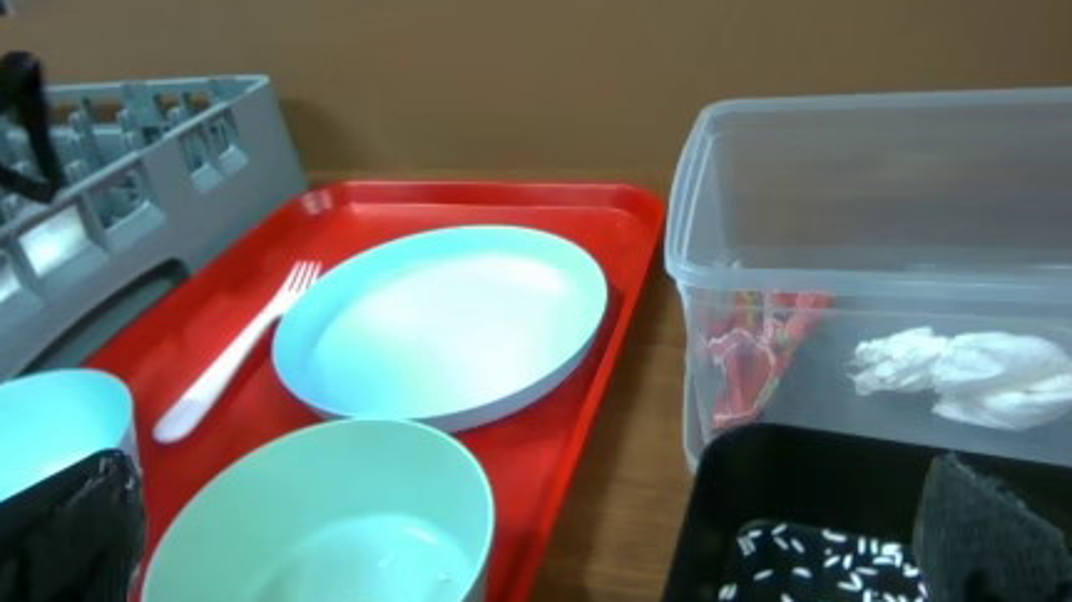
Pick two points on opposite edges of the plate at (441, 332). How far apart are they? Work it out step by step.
True size ~ 17.8 cm
Edge pixels: (279, 329), (595, 329)
Apparent size = 595 - 279 = 316 px
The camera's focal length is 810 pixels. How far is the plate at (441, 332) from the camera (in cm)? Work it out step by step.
Depth = focal length * true size / apparent size = 810 * 17.8 / 316 = 45.6 cm
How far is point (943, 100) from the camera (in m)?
0.402
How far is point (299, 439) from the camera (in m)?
0.319
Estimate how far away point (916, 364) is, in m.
0.336
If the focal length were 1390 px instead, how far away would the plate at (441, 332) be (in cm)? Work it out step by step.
Depth = focal length * true size / apparent size = 1390 * 17.8 / 316 = 78.3 cm
